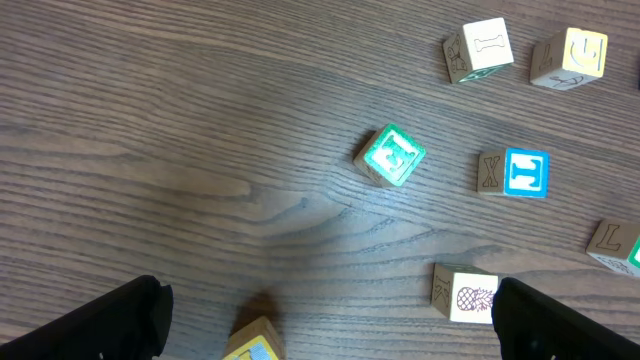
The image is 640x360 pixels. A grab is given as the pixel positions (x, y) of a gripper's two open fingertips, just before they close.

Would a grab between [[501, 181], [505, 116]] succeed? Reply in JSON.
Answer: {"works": false, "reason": "finger_hits_object"}

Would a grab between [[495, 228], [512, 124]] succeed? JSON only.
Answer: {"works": true}

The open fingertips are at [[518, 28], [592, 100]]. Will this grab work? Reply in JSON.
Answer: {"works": true}

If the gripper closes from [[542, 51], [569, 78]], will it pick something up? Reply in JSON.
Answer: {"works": false, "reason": "too_narrow"}

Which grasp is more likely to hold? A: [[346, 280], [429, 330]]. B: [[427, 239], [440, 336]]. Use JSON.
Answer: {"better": "B", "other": "misses"}

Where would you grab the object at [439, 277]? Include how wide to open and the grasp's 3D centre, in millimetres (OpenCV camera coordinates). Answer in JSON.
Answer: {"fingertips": [[423, 318], [484, 258]], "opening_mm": 61, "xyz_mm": [93, 75, 226]}

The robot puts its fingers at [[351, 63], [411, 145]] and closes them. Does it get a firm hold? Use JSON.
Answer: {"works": false, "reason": "finger_hits_object"}

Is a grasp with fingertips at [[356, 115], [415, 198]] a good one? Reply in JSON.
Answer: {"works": true}

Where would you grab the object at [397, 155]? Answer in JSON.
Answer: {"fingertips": [[353, 132], [411, 184]]}

